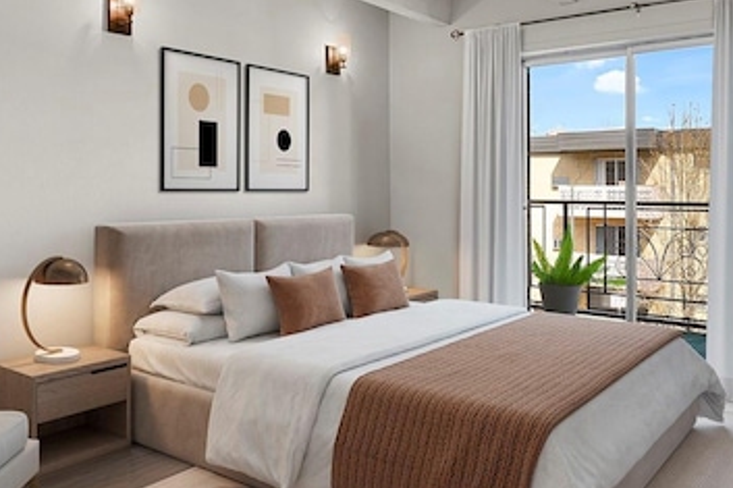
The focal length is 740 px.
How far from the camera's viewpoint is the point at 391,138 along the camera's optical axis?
6.03 meters

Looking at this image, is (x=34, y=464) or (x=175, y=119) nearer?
(x=34, y=464)

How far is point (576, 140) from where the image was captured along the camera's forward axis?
5.48 metres

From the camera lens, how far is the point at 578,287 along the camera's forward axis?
17.2ft

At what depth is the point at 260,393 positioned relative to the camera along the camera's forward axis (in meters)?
3.16

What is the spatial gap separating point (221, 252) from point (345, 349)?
1297 millimetres

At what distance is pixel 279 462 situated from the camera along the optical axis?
3003mm

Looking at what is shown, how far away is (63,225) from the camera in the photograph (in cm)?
377

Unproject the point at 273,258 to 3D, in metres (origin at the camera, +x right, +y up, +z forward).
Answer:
(-0.59, -0.08, 4.69)

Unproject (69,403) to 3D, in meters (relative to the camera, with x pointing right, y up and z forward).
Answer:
(-1.35, -0.72, 3.41)

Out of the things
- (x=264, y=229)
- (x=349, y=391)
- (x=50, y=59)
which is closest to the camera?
(x=349, y=391)

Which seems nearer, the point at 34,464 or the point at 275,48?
the point at 34,464

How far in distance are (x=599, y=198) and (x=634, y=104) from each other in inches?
38.1

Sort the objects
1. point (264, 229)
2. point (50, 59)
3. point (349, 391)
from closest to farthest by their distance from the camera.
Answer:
point (349, 391)
point (50, 59)
point (264, 229)

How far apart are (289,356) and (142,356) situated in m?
0.94

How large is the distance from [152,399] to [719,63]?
3.76 meters

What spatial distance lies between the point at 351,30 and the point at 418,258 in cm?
187

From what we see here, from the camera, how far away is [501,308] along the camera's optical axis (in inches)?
174

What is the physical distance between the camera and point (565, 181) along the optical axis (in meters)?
5.82

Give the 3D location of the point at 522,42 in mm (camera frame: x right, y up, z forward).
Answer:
(1124, 1460, 5269)

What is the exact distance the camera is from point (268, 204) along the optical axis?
493 cm

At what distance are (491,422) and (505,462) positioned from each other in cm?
14
